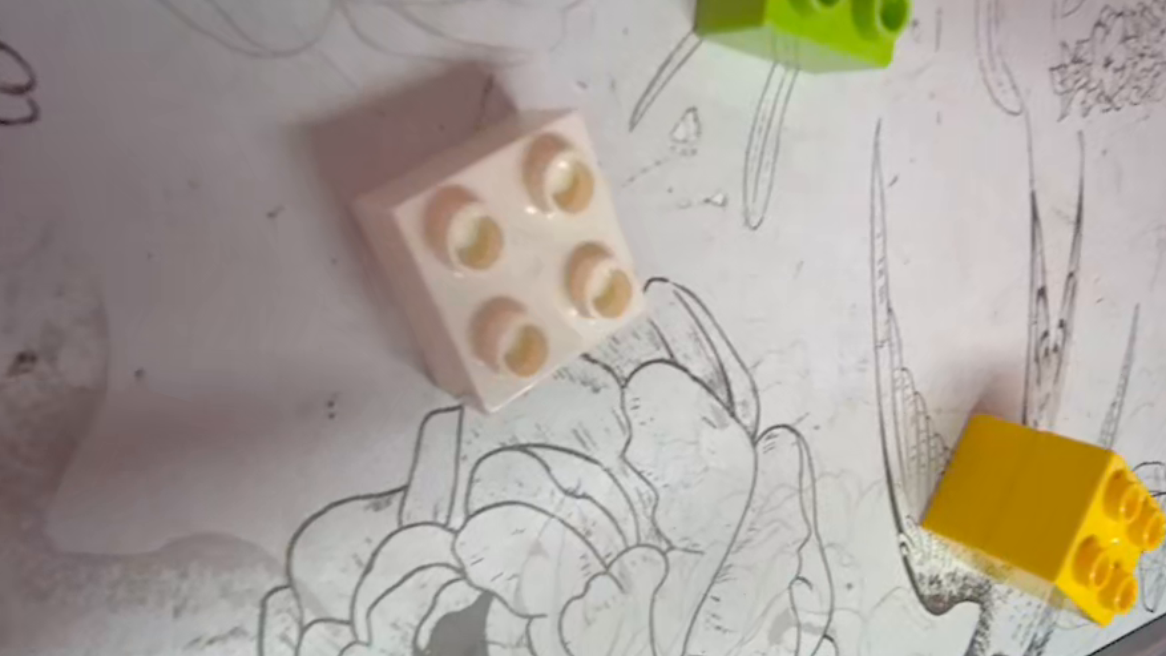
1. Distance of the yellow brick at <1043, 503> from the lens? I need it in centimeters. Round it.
Estimated at 21 centimeters.
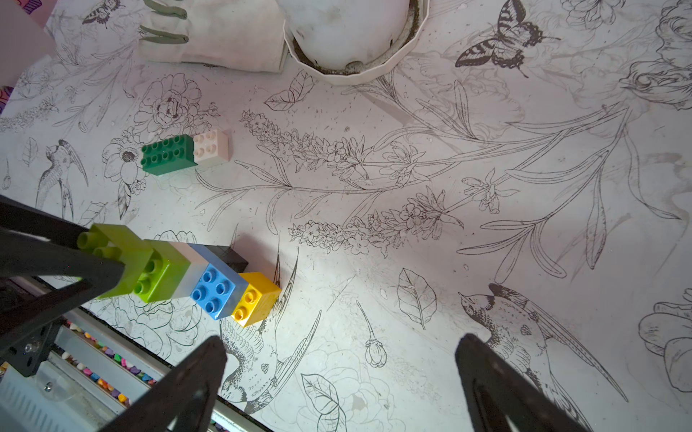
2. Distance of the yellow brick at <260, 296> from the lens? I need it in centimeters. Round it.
Estimated at 21 centimeters.
